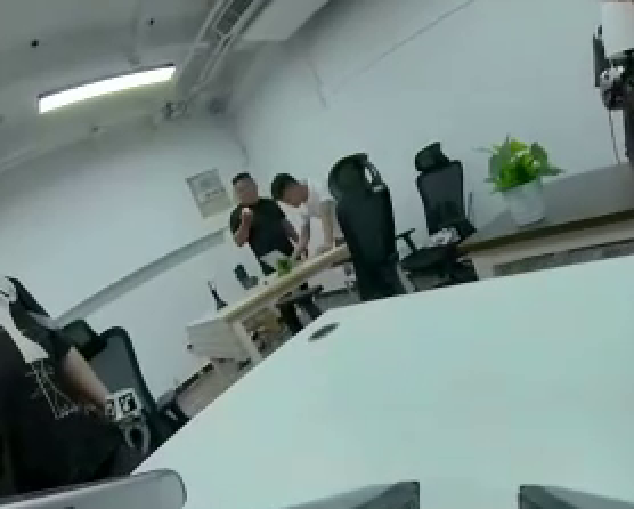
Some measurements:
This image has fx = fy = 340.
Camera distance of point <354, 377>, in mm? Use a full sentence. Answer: In camera coordinates, point <354, 377> has a depth of 435 millimeters.
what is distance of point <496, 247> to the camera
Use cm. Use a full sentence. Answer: Along the camera's viewing axis, point <496, 247> is 74.0 centimeters out.
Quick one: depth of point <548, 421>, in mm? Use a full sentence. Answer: Point <548, 421> has a depth from the camera of 189 millimeters.
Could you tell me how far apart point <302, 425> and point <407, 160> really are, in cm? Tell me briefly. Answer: Straight-line distance, point <302, 425> to point <407, 160>: 297.0 centimeters.
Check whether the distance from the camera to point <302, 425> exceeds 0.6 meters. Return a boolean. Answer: False
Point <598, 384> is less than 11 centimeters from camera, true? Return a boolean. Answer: False
